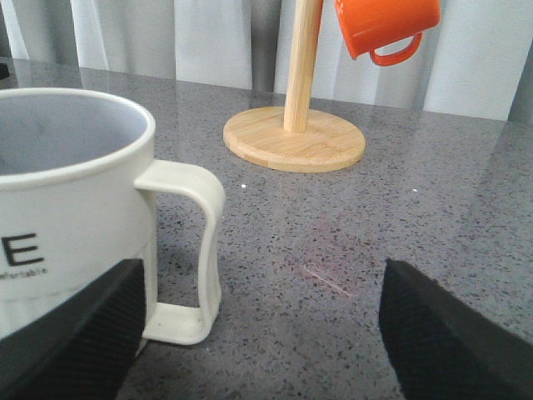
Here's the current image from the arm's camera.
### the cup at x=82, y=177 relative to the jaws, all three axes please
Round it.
Left 0.05 m, up 0.03 m and forward 0.01 m.

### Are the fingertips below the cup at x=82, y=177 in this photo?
Yes.

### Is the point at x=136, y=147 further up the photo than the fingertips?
Yes.

